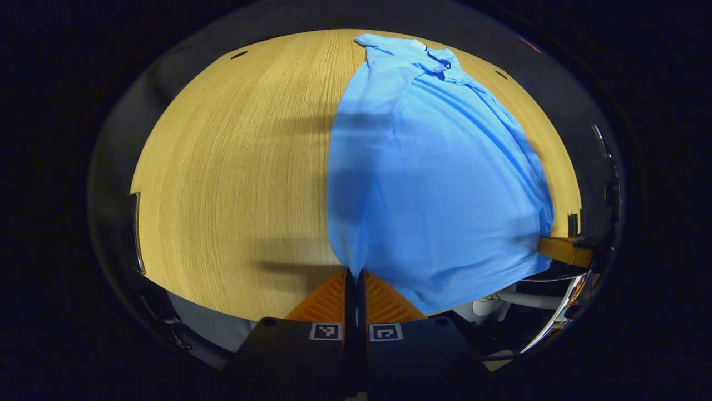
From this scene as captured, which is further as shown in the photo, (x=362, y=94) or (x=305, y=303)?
(x=362, y=94)

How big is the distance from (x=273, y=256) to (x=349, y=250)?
0.231 ft

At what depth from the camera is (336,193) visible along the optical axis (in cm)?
15.8

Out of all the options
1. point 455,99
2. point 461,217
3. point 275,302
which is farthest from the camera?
point 455,99

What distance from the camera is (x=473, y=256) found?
150mm

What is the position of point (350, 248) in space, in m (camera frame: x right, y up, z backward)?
(-0.006, -0.043, -0.147)

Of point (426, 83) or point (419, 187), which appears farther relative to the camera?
point (426, 83)

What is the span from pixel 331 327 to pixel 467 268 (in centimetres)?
15.0

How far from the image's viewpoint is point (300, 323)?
0.219 ft

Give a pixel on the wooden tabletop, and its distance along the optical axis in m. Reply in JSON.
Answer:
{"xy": [234, 167], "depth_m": 0.156}

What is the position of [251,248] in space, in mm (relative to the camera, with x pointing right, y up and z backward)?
(-100, -48, -143)

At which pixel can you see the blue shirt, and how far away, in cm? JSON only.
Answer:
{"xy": [440, 179], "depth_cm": 16.5}

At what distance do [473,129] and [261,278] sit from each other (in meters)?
0.317

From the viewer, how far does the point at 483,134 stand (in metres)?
0.182

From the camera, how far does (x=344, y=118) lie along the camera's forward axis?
17.5 centimetres

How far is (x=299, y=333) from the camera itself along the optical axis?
0.058 meters

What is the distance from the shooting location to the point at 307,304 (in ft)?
0.301

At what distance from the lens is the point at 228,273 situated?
135mm

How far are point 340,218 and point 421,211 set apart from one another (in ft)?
0.249
